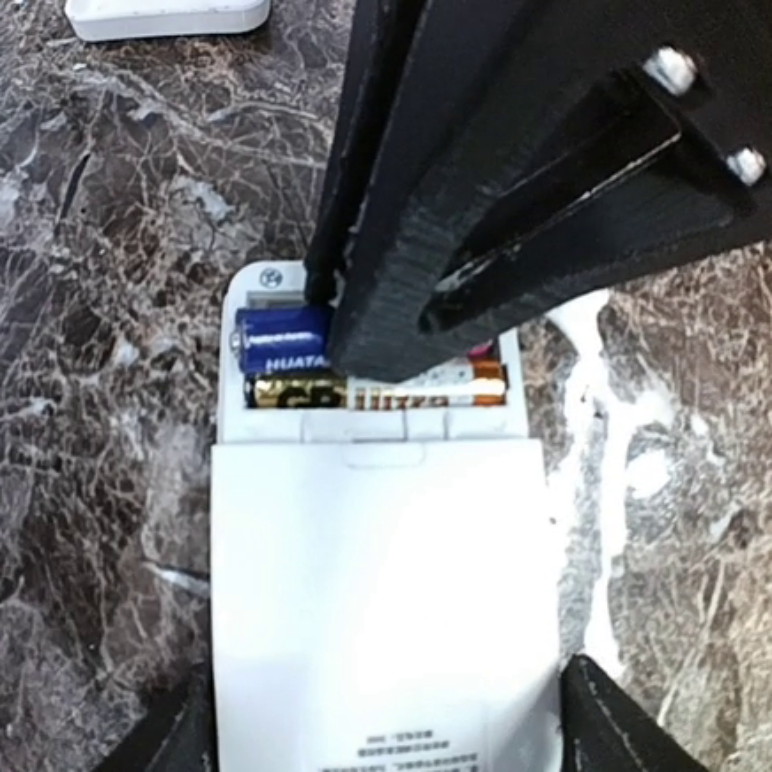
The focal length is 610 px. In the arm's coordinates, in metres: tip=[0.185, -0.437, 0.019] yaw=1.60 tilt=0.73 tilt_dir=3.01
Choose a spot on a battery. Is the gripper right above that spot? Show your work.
Battery: pixel (278, 340)
Where the gripper would land: (394, 692)
Gap right in the image: about -0.019 m
Gap up in the image: about 0.058 m
Image right, in the arm's axes = (cos(yaw), sin(yaw)) = (cos(1.60), sin(1.60)) = (-0.029, 1.000)
Image up, in the arm's axes = (-sin(yaw), cos(yaw)) = (-1.000, -0.029)
Move = gap right * image right + gap up * image up = -0.019 * (-0.029, 1.000) + 0.058 * (-1.000, -0.029) = (-0.057, -0.021) m
New position = tip + move = (0.185, -0.437) + (-0.057, -0.021) = (0.128, -0.458) m
Distance to move = sqrt((-0.057)^2 + (-0.021)^2) = 0.061 m
Lined up (within 0.02 m)? 0.061 >= 0.02, so no
